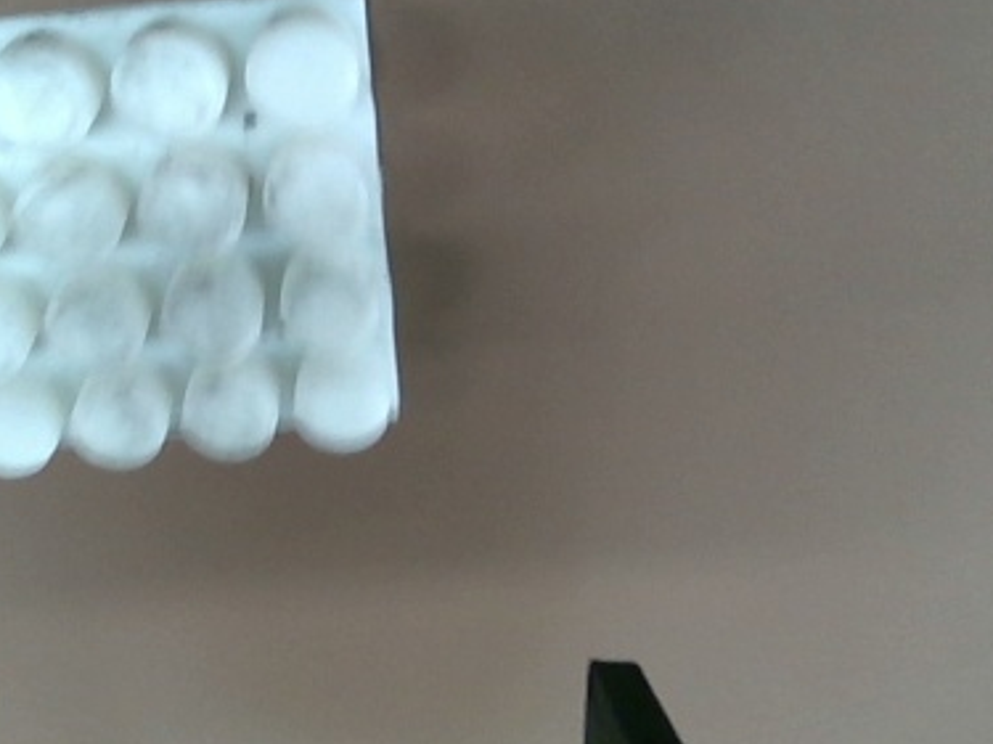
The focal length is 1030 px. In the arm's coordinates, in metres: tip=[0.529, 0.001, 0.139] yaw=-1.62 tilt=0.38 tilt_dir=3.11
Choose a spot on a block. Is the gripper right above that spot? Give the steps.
Block: pixel (133, 218)
Going straight down, the gripper lands at: (311, 313)
Error right in the picture ≈ -0.046 m
Error up in the picture ≈ 0.024 m
Picture right, in the arm's axes = (cos(yaw), sin(yaw)) = (cos(-1.62), sin(-1.62)) = (-0.049, -0.999)
Picture up, in the arm's axes = (-sin(yaw), cos(yaw)) = (0.999, -0.049)
Move = error right × picture right + error up × picture up = -0.046 × (-0.049, -0.999) + 0.024 × (0.999, -0.049) = (0.026, 0.045) m
New position = tip + move = (0.529, 0.001) + (0.026, 0.045) = (0.555, 0.046) m
Length of the move = √(0.026² + 0.045²) = 0.052 m
Lined up (within 0.02 m)? 0.052 ≥ 0.02, so no
